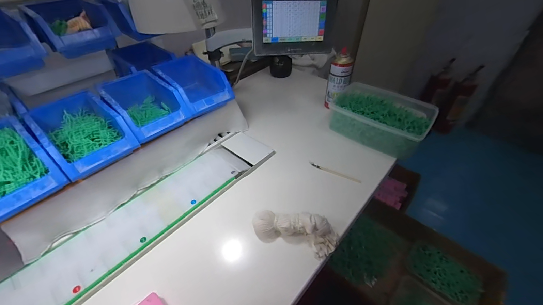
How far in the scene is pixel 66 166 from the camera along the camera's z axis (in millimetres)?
419

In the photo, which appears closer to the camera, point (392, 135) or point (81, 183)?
point (81, 183)

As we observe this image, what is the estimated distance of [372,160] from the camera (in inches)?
26.61

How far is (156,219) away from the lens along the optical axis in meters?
0.505

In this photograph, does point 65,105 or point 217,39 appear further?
point 217,39

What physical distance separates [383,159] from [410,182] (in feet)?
3.211

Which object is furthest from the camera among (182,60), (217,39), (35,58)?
(217,39)

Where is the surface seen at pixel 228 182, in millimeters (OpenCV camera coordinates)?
(-99, 69, 581)

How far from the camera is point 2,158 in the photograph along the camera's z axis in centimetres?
39.9

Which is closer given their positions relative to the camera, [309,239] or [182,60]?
[309,239]

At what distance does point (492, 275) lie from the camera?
2.022 ft

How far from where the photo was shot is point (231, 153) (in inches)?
26.16

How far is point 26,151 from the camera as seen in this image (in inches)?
16.37

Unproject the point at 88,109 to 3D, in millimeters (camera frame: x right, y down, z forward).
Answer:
(-396, -92, 543)

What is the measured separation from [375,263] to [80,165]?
718 mm

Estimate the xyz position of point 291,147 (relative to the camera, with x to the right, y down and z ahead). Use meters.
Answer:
(0.064, -0.014, 0.787)

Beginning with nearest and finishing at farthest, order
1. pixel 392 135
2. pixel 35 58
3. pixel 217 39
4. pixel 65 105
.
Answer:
pixel 35 58 → pixel 65 105 → pixel 392 135 → pixel 217 39

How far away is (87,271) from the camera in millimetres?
431

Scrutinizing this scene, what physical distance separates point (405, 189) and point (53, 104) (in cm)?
158.7

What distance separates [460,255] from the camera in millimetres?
657

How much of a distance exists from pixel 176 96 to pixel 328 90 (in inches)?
18.44

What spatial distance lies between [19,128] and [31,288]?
10.59 inches

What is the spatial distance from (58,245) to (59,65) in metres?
0.432
